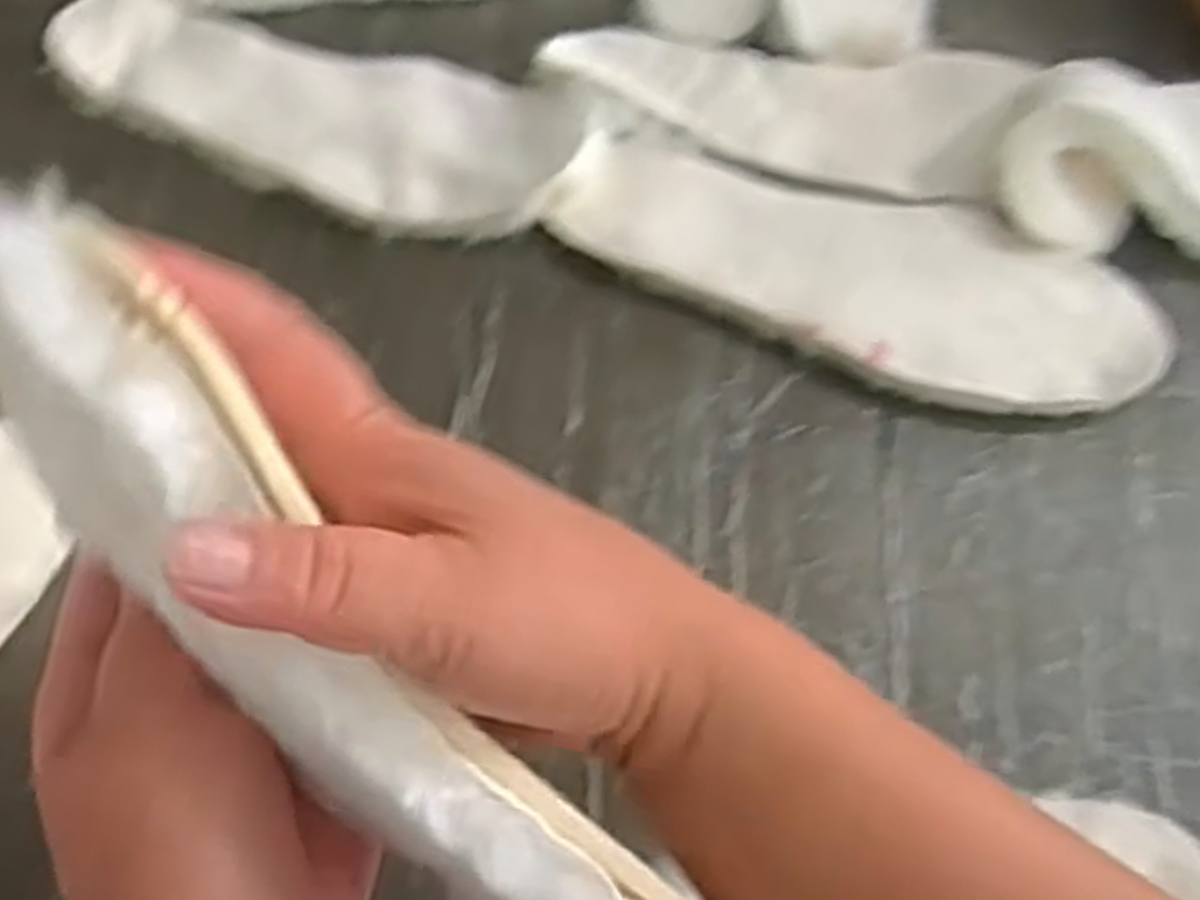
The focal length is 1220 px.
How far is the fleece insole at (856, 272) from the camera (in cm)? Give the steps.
Opposite edges: (557, 176), (1160, 375)
Actual span: about 28.5 cm
Span in the image = sqrt((1160 - 557)^2 + (375 - 176)^2) = 635 px
Distance = focal length * actual span / span in the image = 1220 * 28.5 / 635 = 54.8 cm
